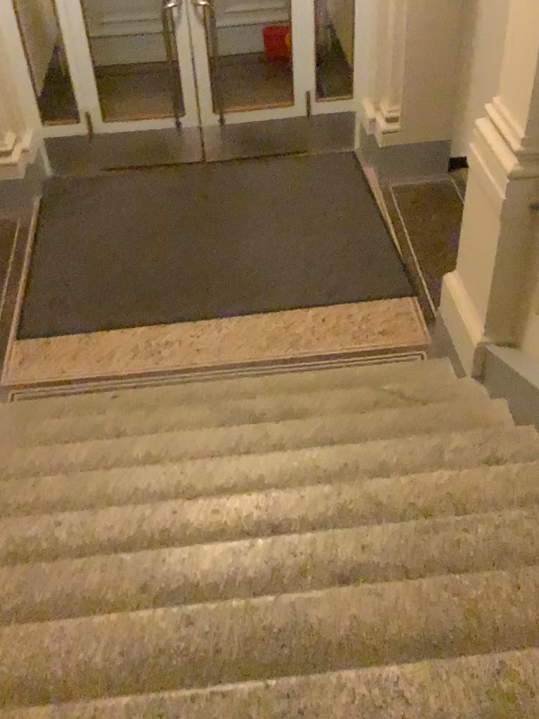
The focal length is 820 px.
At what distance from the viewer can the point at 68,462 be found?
139 inches

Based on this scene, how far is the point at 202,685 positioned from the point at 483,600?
818 millimetres

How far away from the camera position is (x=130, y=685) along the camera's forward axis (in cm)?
213

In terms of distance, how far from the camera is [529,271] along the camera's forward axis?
3.58 meters

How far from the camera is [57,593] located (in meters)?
2.56

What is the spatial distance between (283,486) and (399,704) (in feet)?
4.31

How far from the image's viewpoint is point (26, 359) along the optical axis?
484cm

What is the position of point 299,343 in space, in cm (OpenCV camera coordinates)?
(18, -9, 485)

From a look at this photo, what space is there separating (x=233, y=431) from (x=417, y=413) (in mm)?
846

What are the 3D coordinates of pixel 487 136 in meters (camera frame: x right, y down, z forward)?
(0.95, -0.98, 3.59)

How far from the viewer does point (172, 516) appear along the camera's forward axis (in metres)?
3.01

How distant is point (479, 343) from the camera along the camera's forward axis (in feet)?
13.6

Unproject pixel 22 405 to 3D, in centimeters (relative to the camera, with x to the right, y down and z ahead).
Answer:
(-128, 24, 428)

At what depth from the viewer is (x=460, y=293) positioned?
14.2 feet

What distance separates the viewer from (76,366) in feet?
15.5

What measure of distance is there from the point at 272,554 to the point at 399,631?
22.3 inches

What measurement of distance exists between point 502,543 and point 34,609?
146 cm
